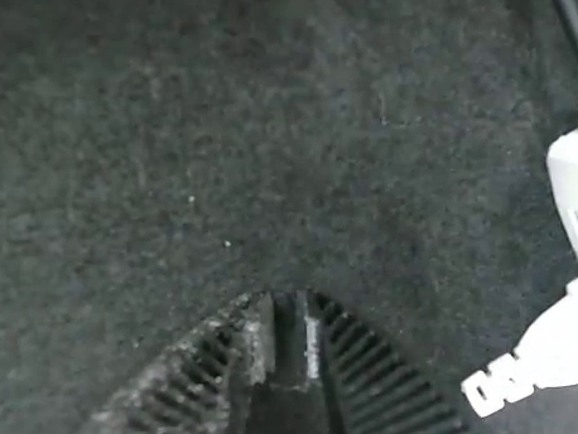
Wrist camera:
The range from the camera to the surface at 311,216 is 121 mm.
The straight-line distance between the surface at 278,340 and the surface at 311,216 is 28 mm.
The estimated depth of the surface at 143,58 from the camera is 106 mm.
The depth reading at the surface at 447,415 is 91 mm.
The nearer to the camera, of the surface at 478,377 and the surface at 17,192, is the surface at 17,192.
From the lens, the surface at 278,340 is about 123 mm away.
